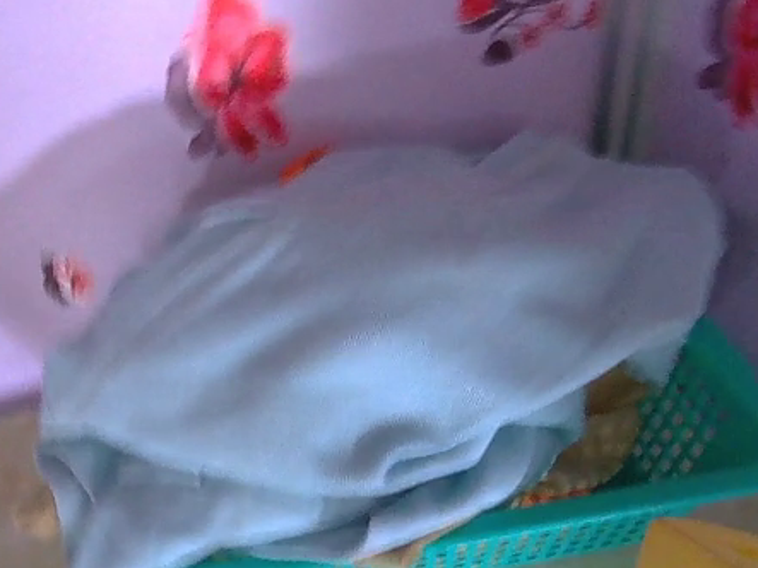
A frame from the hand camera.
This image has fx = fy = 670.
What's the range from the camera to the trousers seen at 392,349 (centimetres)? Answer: 28.1 centimetres
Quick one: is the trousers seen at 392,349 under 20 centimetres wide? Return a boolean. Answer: false
